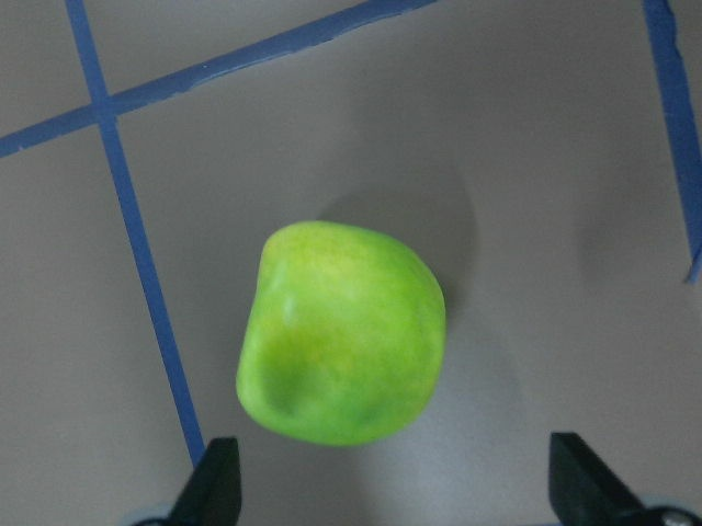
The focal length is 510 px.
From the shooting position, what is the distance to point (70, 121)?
258mm

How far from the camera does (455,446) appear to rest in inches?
9.06

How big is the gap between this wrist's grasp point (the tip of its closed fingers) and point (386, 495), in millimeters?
97

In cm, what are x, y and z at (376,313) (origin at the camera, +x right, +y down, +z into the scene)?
(0.9, 1.9, 18.8)

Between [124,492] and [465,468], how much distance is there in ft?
0.611

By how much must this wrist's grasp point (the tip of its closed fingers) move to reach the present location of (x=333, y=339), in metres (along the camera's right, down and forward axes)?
(-0.019, -0.030, 0.027)

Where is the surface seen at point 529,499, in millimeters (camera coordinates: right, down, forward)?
(78, 104, 225)

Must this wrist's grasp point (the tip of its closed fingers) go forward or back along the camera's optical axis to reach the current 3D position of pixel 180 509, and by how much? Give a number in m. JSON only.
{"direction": "back", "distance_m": 0.049}

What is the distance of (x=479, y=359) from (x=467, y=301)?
26mm

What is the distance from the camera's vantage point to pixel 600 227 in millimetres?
204

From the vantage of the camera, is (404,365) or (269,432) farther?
(269,432)

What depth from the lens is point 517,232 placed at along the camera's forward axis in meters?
0.212

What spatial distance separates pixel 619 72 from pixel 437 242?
95 mm

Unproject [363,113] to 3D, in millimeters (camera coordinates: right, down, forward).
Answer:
(4, -65, 221)

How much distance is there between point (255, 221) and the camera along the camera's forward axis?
0.240 meters

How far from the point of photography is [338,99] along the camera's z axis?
22.3 centimetres

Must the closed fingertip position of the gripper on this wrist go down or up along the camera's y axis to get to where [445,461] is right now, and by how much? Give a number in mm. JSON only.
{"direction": "down", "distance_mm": 33}

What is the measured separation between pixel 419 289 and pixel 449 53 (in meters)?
0.098

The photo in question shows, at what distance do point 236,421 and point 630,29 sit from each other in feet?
0.799

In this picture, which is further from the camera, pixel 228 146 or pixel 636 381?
pixel 228 146

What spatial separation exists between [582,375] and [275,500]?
0.522ft

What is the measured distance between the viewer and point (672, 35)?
0.621 feet

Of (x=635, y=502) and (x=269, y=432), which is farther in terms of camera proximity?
(x=269, y=432)

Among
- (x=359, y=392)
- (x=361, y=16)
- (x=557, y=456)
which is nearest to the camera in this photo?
(x=557, y=456)

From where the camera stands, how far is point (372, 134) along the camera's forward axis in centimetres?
22.1

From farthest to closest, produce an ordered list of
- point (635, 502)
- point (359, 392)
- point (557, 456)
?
point (359, 392)
point (557, 456)
point (635, 502)

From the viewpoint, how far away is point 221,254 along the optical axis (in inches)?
9.71
